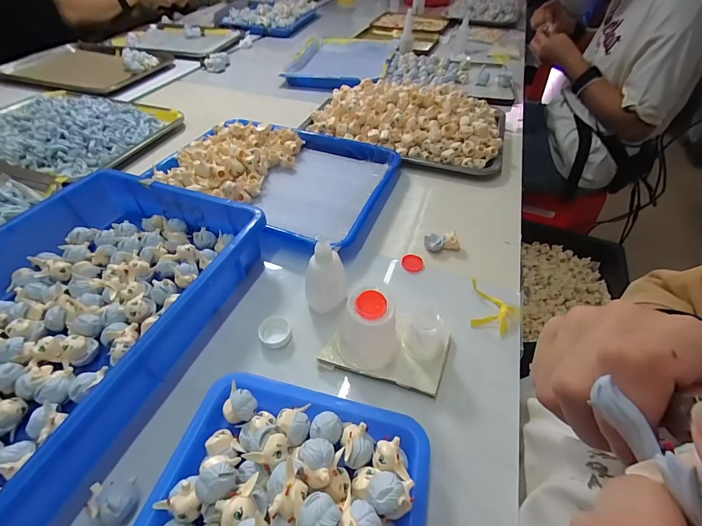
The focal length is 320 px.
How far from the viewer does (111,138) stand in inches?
21.52

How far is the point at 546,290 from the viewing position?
65.3 cm

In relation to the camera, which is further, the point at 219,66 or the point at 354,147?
the point at 219,66

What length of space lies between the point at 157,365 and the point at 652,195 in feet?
3.814

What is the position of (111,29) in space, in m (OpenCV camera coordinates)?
(-0.770, -0.750, 1.044)

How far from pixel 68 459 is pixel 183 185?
1.035 ft

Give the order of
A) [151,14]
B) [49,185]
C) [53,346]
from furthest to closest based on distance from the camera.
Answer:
[151,14], [49,185], [53,346]

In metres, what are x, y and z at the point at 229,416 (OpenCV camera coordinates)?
(-0.092, 0.117, 0.247)

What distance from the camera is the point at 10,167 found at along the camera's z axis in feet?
1.598

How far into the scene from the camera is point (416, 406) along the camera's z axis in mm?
276

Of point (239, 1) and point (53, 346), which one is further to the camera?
point (239, 1)

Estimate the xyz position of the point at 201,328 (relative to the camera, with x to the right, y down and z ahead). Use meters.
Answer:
(-0.144, 0.063, 0.314)

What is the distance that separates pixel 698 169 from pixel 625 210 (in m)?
1.003

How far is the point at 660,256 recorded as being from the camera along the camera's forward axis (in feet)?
5.054

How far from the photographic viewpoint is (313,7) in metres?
1.109

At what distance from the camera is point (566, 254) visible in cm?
73.0

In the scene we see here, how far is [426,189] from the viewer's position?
1.631 ft

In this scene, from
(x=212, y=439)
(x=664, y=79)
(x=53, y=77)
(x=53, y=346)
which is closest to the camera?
(x=212, y=439)

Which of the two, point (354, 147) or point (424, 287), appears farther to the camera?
point (354, 147)

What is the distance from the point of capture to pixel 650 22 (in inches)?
25.49

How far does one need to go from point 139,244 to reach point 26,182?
0.240 meters

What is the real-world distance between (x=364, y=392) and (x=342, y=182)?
1.034 feet

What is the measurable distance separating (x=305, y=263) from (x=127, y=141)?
422 mm
